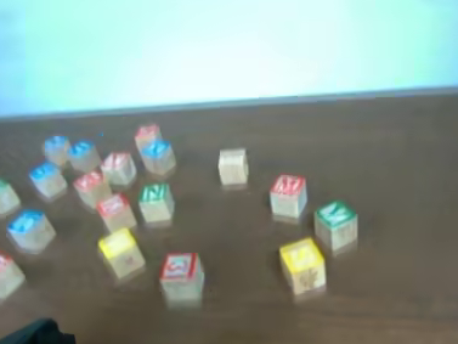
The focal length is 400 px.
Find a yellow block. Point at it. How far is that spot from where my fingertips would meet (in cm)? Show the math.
Where the fingertips would meet: at (254, 342), depth ≈ 9.5 cm
Yellow block: at (304, 260), depth ≈ 33.7 cm
Forward = object depth - fingertip depth = 33.7 - 9.5 = 24.2 cm
Right of the fingertips ≈ 4.2 cm
Down from the fingertips ≈ 1.9 cm
Straight-line distance = √(forward² + right² + down²) = √(24.2² + 4.2² + 1.9²) = 24.6 cm
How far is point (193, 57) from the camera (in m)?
0.630
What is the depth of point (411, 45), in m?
0.567
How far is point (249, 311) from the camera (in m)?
0.339
